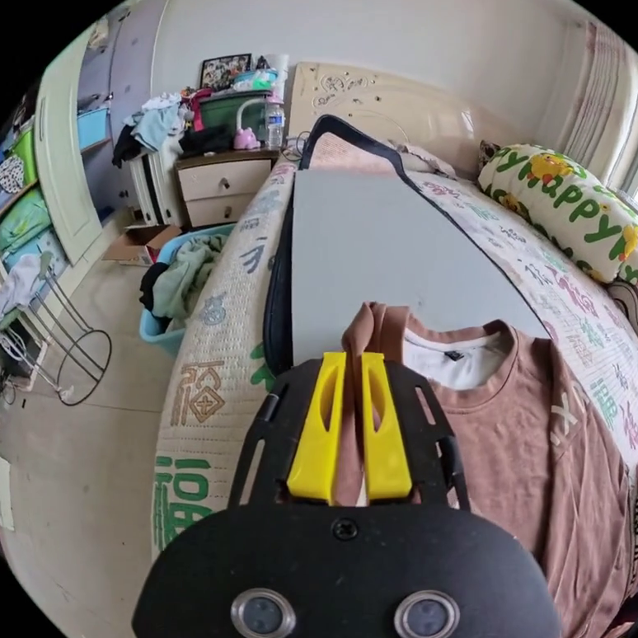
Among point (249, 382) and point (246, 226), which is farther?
point (246, 226)

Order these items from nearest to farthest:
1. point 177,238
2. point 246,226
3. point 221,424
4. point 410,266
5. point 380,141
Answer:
point 221,424, point 410,266, point 246,226, point 177,238, point 380,141

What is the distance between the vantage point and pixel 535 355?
9.73 inches

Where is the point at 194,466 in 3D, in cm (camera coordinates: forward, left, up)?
(18.5, 13.1, -14.0)

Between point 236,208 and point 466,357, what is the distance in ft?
4.45

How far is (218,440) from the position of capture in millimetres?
204

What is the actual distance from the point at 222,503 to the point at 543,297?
2.365 ft

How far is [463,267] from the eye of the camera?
42.0cm

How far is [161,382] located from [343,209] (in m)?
0.83

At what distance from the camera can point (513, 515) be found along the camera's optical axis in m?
0.12

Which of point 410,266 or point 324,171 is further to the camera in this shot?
point 324,171

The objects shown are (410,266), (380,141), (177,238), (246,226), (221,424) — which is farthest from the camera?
(380,141)

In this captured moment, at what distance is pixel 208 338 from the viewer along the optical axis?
302 mm

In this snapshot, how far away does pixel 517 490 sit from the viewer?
0.14 m

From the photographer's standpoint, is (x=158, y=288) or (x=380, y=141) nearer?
(x=158, y=288)

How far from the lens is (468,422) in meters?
0.19

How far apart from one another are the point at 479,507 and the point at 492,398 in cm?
12.6

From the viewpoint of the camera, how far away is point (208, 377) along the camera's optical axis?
25.8 cm

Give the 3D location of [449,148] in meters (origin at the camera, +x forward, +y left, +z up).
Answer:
(1.258, -0.876, 1.271)

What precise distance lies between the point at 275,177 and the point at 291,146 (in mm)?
534

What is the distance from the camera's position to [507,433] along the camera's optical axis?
0.18 metres

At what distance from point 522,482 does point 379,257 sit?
40.3 cm

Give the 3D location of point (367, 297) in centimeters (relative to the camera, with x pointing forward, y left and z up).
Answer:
(32.8, -6.8, 3.2)
